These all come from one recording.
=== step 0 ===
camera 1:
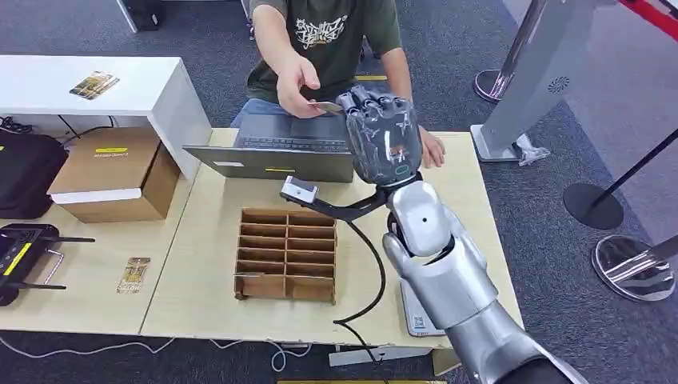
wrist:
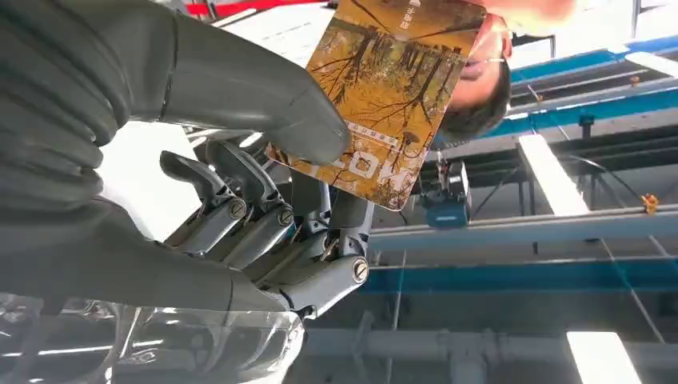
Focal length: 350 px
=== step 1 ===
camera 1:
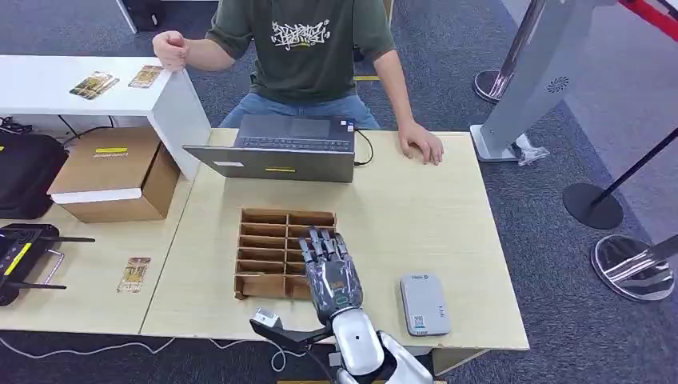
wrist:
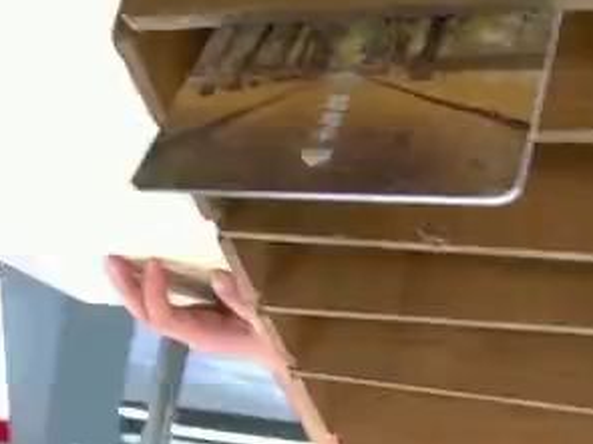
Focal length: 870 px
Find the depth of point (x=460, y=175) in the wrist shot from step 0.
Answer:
I'd say 219 centimetres.
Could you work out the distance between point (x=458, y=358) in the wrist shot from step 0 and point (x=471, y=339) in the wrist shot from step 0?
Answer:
Roughly 13 centimetres.
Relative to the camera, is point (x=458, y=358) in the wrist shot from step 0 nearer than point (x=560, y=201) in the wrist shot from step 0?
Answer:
yes
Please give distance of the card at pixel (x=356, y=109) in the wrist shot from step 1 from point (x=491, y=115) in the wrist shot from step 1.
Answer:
Around 2 centimetres, point to point.
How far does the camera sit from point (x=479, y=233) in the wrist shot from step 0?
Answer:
About 246 centimetres from the camera.
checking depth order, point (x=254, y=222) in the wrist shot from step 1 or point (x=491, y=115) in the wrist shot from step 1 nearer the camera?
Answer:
Pretty sure it's point (x=491, y=115) in the wrist shot from step 1.
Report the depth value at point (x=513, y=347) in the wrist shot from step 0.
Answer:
About 191 centimetres from the camera.
